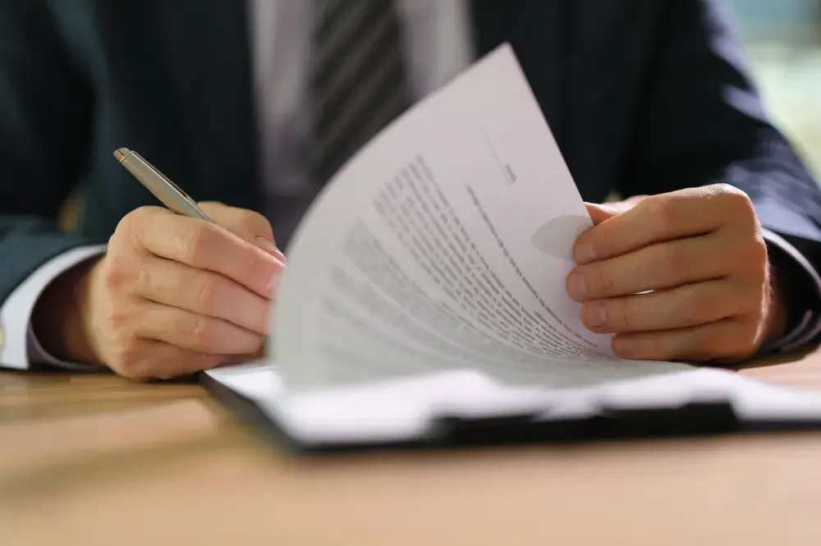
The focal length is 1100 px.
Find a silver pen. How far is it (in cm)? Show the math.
Position in the image: (159, 185)
Endpoints: (116, 150), (211, 221)
Size in the image = √((211 − 116)² + (221 − 150)²) = 119 px
Actual size ≈ 5.9 cm
Distance from the camera = focal length × actual size / size in the image = 1100 × 5.9 / 119 = 54.5 cm
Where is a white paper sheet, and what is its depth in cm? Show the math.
Position in the image: (445, 252)
Endpoints: (291, 390), (557, 150)
Size in the image = √((557 − 291)² + (390 − 150)²) = 358 px
Actual size ≈ 15.6 cm
Distance from the camera = focal length × actual size / size in the image = 1100 × 15.6 / 358 = 47.9 cm
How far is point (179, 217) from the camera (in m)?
0.550
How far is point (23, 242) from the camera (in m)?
0.631
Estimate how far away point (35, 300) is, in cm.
61.4
